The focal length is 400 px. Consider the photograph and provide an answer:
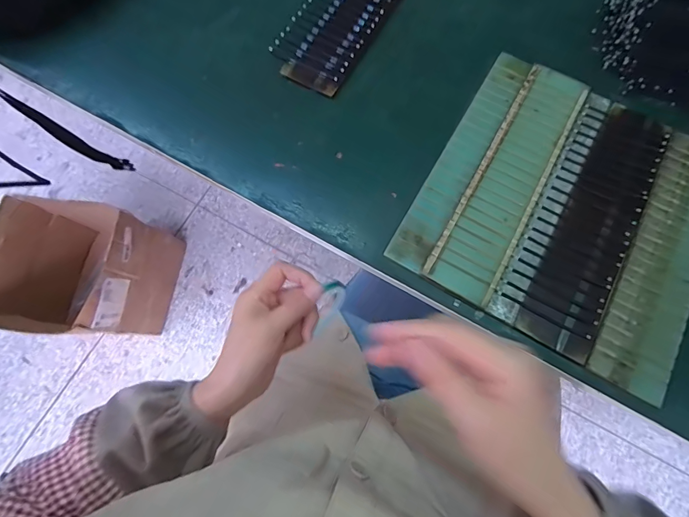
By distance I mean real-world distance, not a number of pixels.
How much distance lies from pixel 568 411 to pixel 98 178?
149.3 centimetres

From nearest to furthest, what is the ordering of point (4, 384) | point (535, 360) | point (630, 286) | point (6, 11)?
point (535, 360), point (630, 286), point (6, 11), point (4, 384)

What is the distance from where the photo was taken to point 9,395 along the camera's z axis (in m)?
1.112

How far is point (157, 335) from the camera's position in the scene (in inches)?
44.20

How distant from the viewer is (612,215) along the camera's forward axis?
0.358m

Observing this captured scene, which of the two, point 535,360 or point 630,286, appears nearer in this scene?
point 535,360

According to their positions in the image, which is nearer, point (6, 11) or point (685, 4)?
point (685, 4)

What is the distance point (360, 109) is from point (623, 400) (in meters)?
0.360

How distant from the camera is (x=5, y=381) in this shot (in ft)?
3.684

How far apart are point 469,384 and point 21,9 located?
1.914ft

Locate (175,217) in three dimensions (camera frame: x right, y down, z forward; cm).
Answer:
(-49.7, -12.8, 121.1)

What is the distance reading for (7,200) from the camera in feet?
3.010

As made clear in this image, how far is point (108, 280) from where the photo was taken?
0.882 metres

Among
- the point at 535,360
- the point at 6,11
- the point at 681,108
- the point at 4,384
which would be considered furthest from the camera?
the point at 4,384

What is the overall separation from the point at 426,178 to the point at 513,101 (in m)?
0.128

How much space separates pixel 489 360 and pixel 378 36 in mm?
373

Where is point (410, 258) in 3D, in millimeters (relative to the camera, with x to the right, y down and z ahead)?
(62, -1, 360)

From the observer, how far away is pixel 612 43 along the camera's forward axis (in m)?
0.398

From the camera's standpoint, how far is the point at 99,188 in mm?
1235

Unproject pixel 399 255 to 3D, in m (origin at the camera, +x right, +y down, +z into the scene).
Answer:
(0.052, -0.004, 0.362)

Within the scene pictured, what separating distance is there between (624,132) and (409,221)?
0.246m

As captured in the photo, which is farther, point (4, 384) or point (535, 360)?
point (4, 384)

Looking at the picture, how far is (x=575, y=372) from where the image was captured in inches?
12.94
